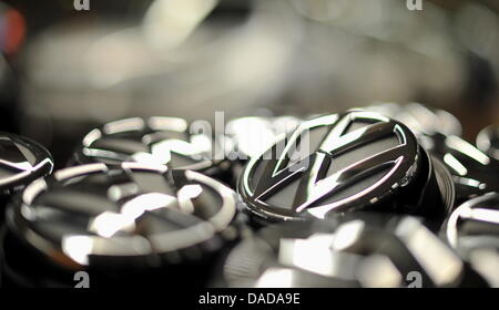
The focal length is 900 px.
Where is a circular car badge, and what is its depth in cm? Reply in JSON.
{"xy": [346, 255], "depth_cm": 44.8}
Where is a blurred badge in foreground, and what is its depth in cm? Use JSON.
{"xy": [153, 145], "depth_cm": 57.0}
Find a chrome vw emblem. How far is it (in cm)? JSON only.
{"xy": [331, 166], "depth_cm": 50.3}
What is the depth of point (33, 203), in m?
0.477
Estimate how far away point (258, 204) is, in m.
0.490
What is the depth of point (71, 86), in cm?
73.3
